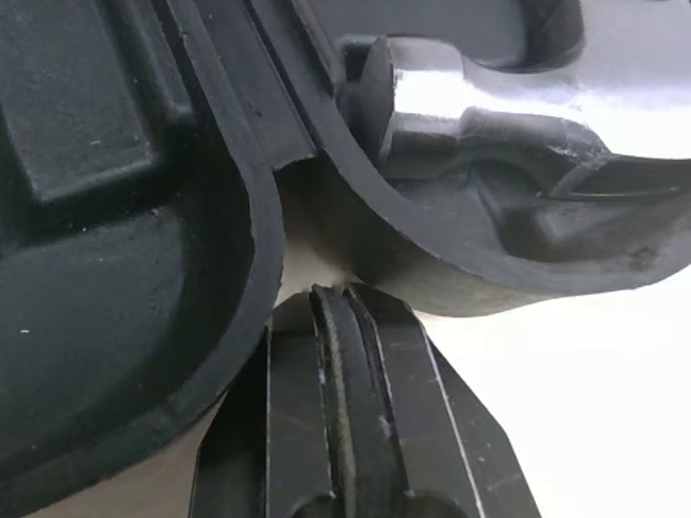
The surface at (639, 367) is farther from the camera than the hammer near (532, 111) by 2.4 cm.
Of the surface at (338, 205) and the surface at (353, 430), the one in front from the camera's view is the surface at (353, 430).
From the lens, the surface at (320, 298) is about 8.2 cm away.
Given the surface at (613, 399) and the surface at (137, 60), the farther one from the lens is the surface at (613, 399).
The distance from the camera to the surface at (325, 108) comes out to 8.5 cm.
